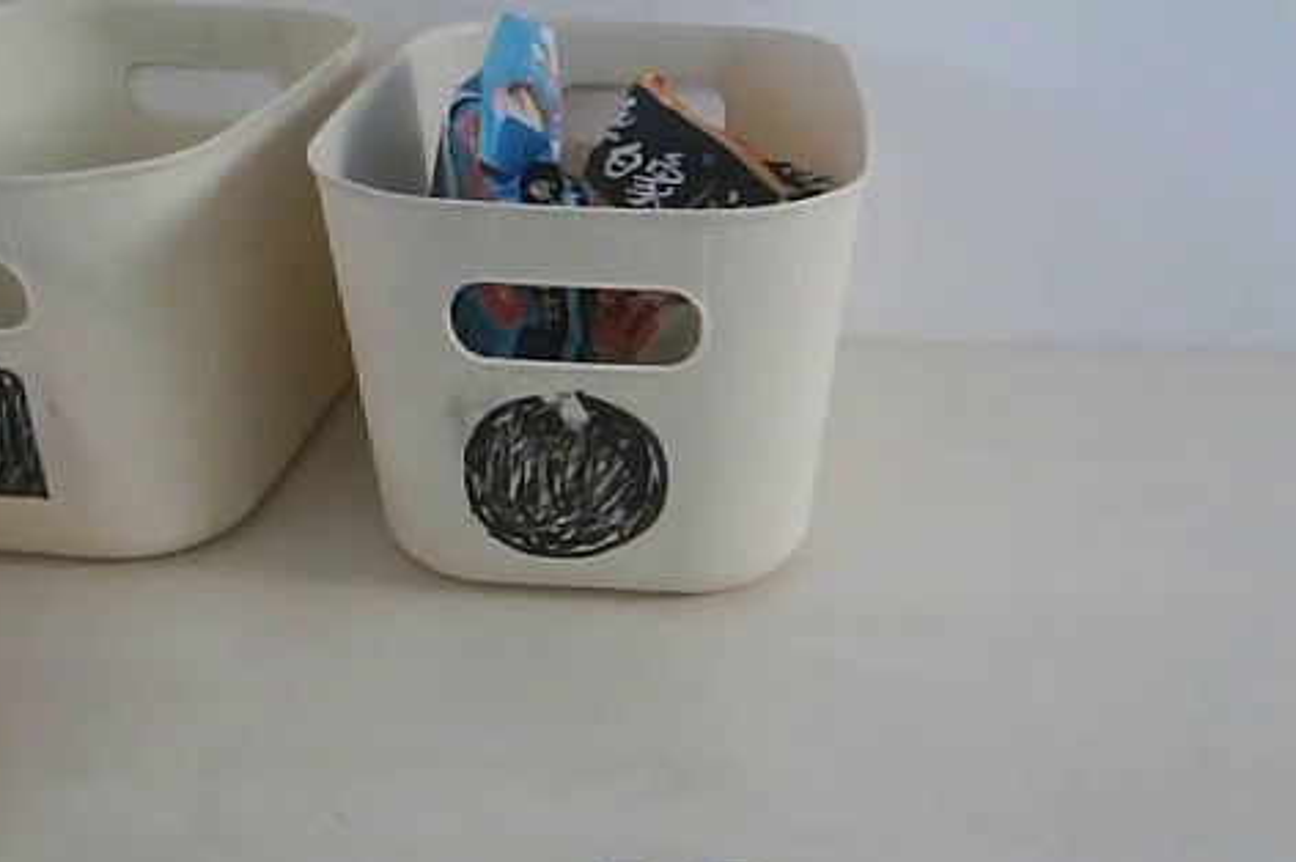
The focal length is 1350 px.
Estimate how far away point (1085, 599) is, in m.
0.483
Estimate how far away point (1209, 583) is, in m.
0.494
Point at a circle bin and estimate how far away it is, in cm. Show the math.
Position in the image: (698, 451)
Opposite edges: (343, 294), (837, 315)
Apparent size = √((837 − 343)² + (315 − 294)²) = 494 px
Physical size ≈ 15.5 cm
Distance from the camera = focal length × physical size ÷ apparent size = 1350 × 15.5 ÷ 494 = 42.4 cm
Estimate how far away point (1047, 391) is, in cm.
62.2
